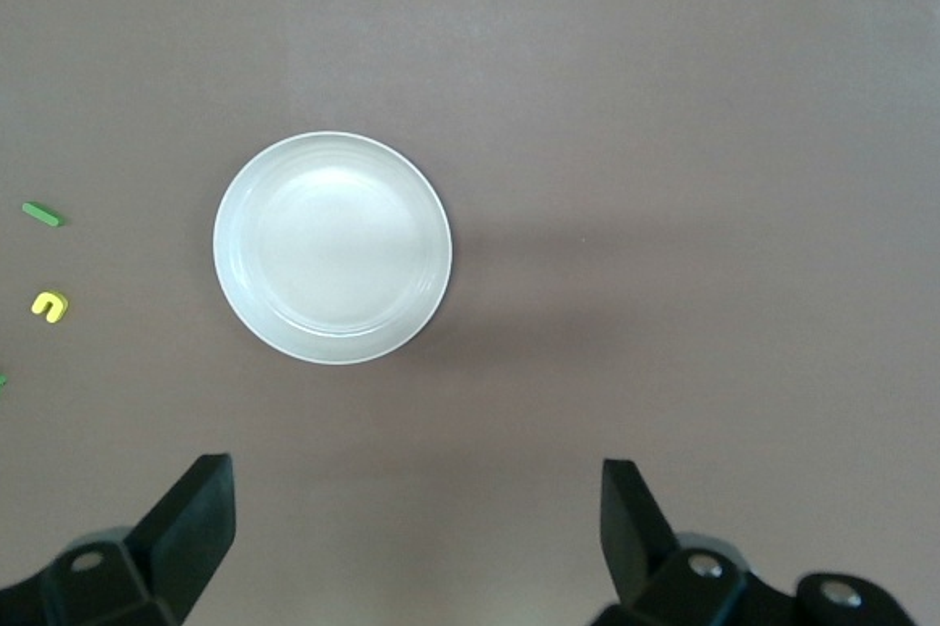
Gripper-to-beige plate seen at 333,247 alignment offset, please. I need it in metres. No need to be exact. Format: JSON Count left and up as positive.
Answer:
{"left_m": 0.10, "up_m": 0.01}
